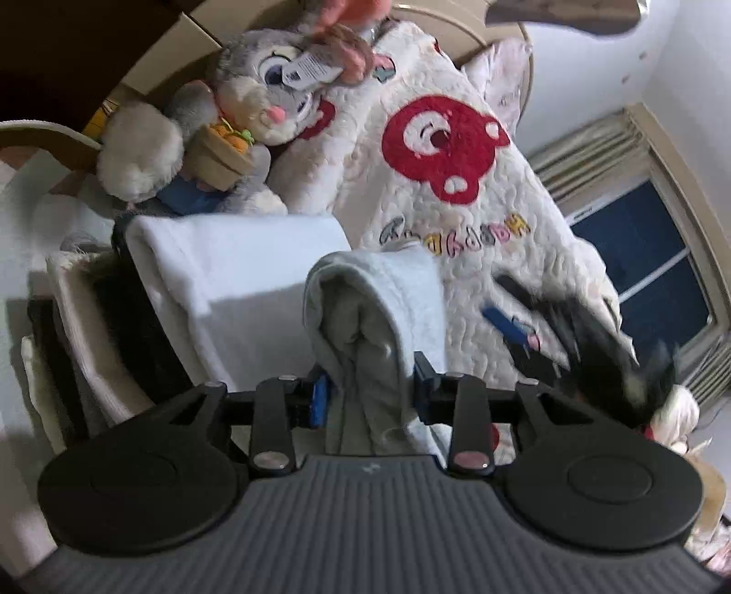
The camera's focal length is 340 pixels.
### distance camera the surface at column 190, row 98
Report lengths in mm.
345 mm

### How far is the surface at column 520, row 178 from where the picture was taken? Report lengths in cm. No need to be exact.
53 cm

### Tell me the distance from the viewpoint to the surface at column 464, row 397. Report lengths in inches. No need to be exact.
4 in

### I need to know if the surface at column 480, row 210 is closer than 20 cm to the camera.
no

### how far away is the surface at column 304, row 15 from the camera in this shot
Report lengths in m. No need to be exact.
0.38 m

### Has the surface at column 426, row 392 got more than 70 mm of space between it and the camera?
yes

